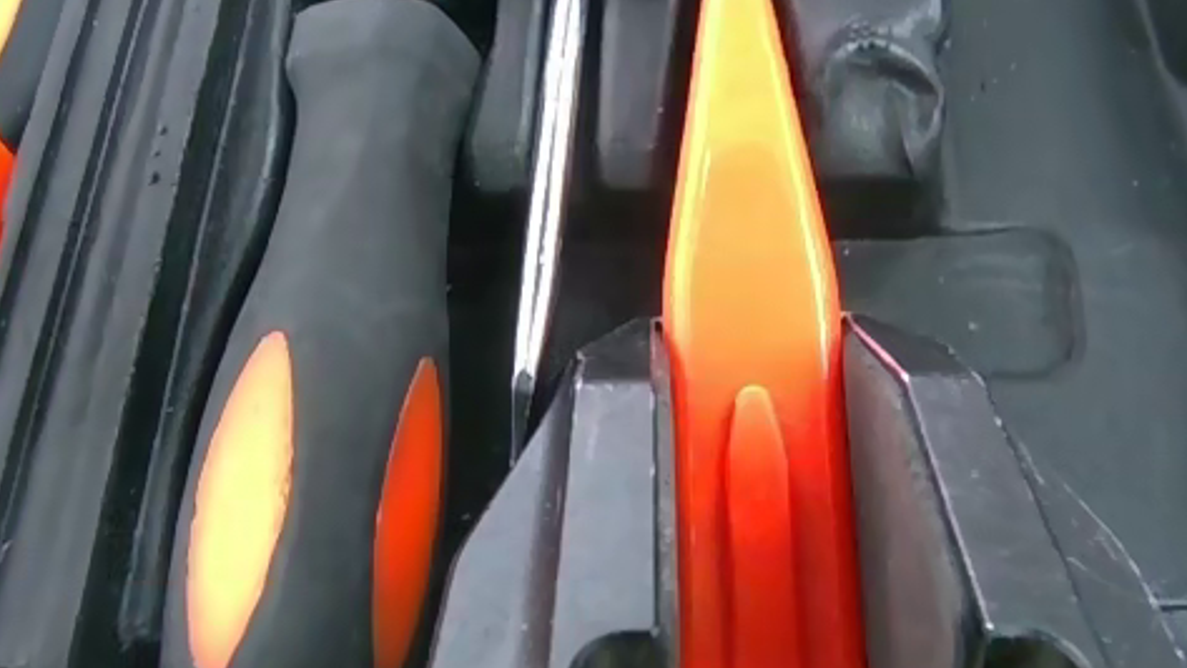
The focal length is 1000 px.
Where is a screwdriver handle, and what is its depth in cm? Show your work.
Position in the image: (307, 501)
Endpoints: (213, 394), (444, 430)
Size in the image = √((444 - 213)² + (430 - 394)²) = 234 px
Actual size ≈ 2.3 cm
Depth = focal length × actual size / size in the image = 1000 × 2.3 / 234 = 9.8 cm
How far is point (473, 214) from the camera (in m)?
0.120
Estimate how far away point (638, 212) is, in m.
0.118
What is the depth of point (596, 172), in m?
0.116
